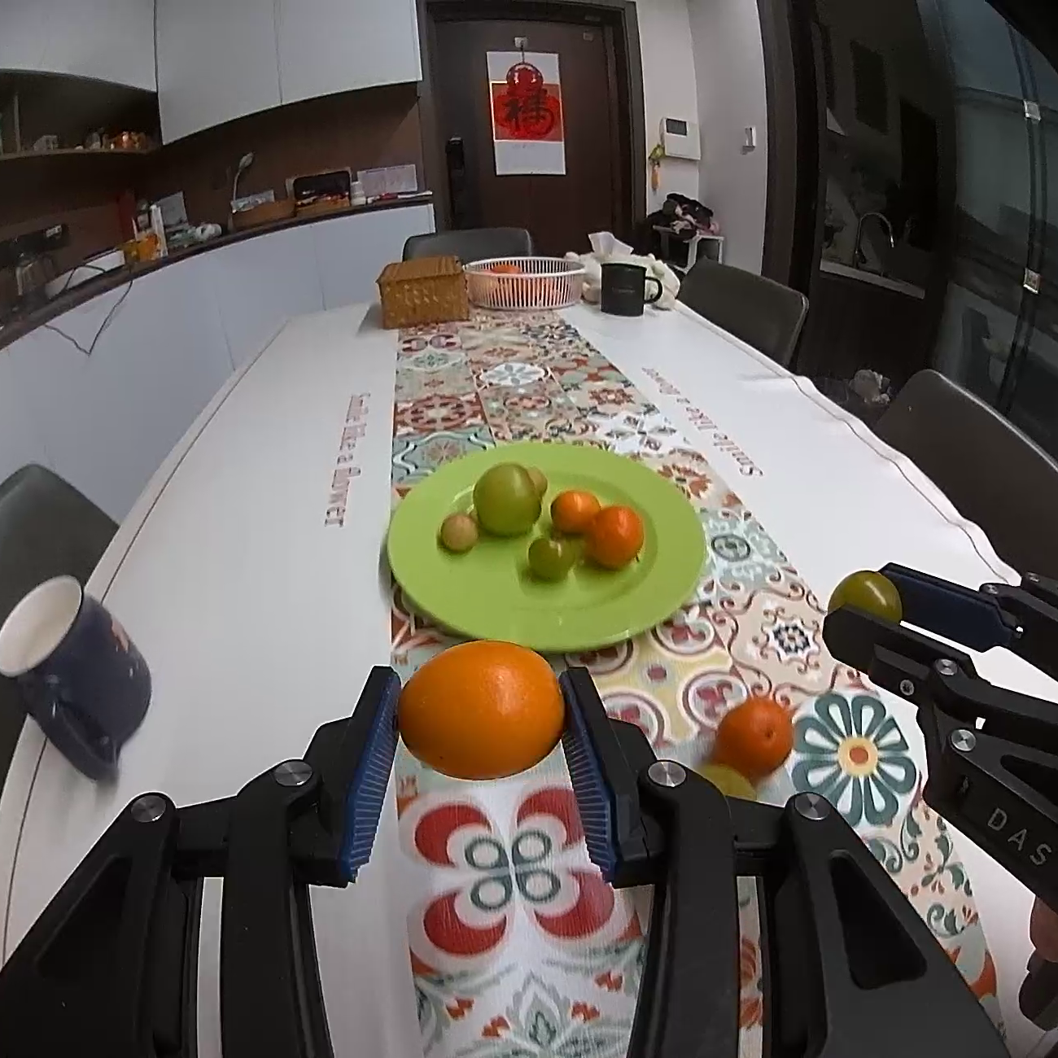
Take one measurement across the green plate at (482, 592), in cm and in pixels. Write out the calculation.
Real span ≈ 21.4 cm
Opposite edges: (389, 531), (703, 562)
Apparent span = √((703 − 389)² + (562 − 531)²) = 316 px
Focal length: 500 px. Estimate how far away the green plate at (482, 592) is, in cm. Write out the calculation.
Depth = focal length × real span ÷ apparent span = 500 × 21.4 ÷ 316 = 33.9 cm
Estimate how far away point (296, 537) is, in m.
0.384
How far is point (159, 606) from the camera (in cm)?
33.3
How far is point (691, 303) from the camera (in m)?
0.891
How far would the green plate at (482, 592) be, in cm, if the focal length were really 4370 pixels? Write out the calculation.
Depth = focal length × real span ÷ apparent span = 4370 × 21.4 ÷ 316 = 295.9 cm
